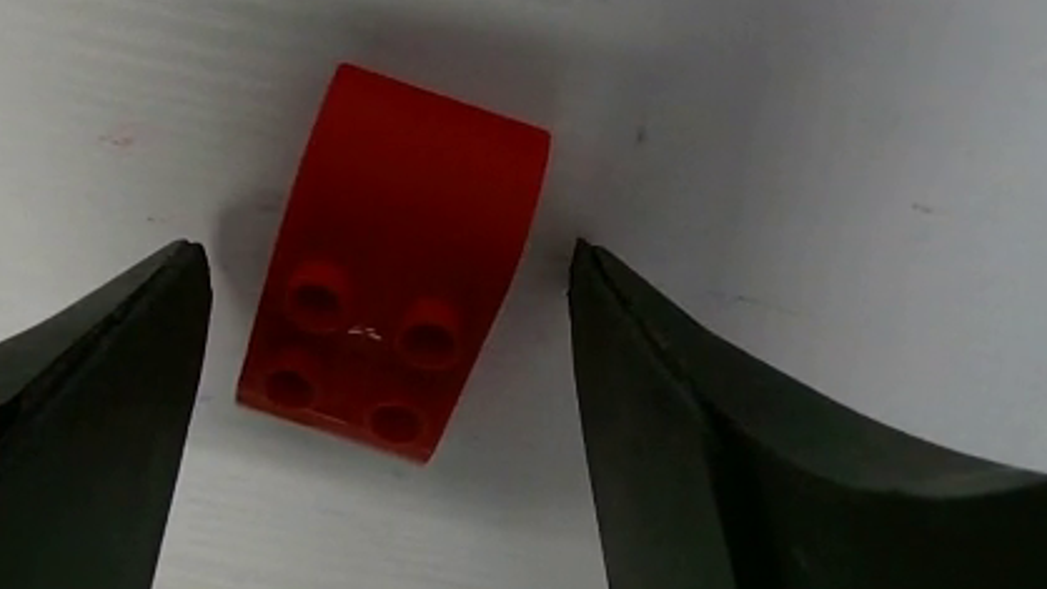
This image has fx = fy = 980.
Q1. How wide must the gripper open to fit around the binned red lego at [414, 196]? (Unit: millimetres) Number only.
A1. 31

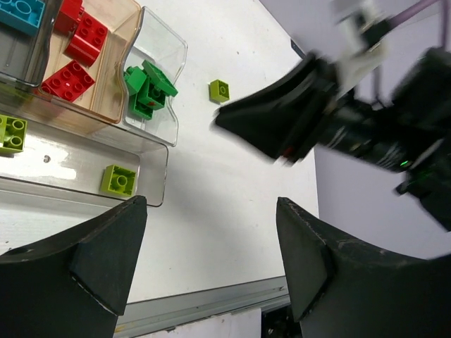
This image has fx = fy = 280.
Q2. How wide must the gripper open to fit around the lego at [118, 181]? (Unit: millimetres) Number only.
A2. 36

